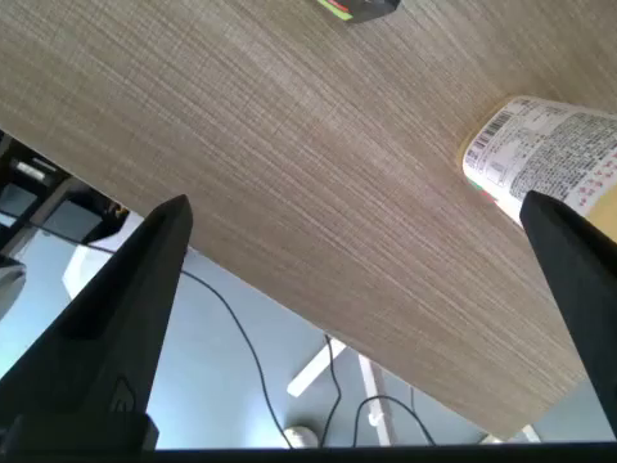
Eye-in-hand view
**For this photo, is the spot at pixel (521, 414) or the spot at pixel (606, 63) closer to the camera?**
The spot at pixel (606, 63).

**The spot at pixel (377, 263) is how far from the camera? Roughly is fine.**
Approx. 30 cm.

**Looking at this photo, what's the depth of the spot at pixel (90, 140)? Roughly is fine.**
Approx. 25 cm.

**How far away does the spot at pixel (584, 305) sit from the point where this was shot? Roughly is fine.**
Approx. 10 cm.

